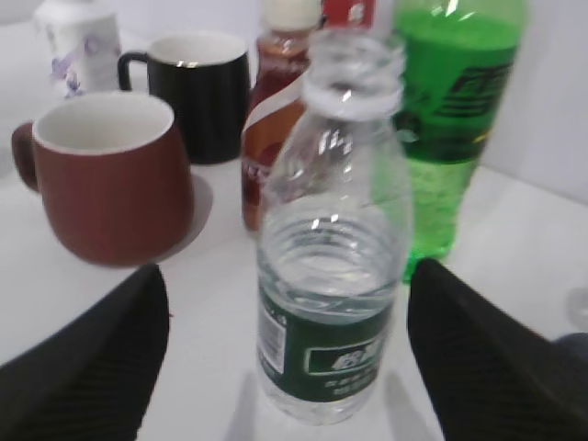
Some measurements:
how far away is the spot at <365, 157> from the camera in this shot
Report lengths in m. about 0.140 metres
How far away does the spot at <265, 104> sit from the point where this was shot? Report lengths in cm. about 25.6 centimetres
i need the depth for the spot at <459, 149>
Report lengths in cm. about 22.2 centimetres
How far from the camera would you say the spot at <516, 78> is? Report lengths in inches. about 14.2 inches
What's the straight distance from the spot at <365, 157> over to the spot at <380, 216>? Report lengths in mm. about 22 millimetres
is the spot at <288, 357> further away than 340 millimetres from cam no
